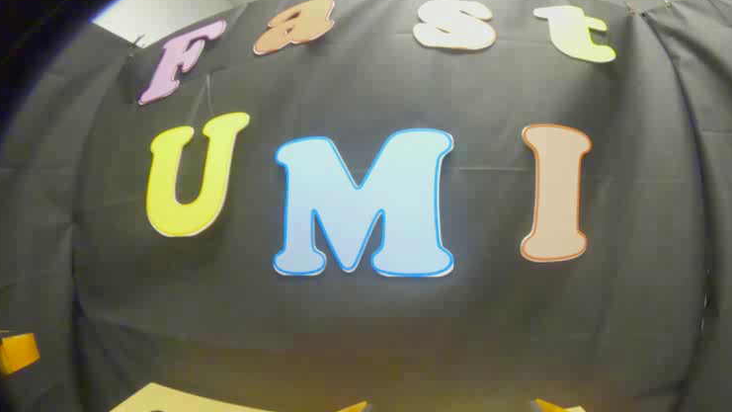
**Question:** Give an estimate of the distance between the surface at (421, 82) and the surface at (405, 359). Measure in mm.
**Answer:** 679

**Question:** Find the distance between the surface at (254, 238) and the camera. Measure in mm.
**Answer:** 656

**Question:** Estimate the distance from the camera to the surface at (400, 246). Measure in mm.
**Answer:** 582

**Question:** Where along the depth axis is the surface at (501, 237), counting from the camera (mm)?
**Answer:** 552

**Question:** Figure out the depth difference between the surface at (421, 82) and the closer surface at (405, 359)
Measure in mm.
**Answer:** 153

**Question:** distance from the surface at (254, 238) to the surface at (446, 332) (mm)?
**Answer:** 453

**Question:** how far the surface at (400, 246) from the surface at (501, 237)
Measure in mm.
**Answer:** 192

